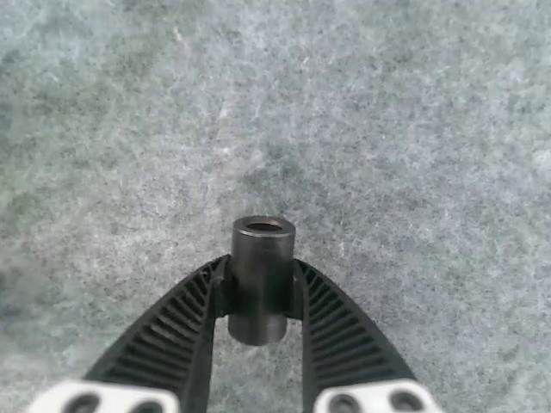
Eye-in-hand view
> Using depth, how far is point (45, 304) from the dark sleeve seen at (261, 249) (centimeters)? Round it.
9 centimeters
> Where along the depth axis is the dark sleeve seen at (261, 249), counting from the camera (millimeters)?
114 millimeters
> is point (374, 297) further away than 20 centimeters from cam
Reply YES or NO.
NO
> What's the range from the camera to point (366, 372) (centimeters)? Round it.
8 centimeters
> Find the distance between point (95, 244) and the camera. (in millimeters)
145 millimeters
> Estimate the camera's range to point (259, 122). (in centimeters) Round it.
15 centimeters
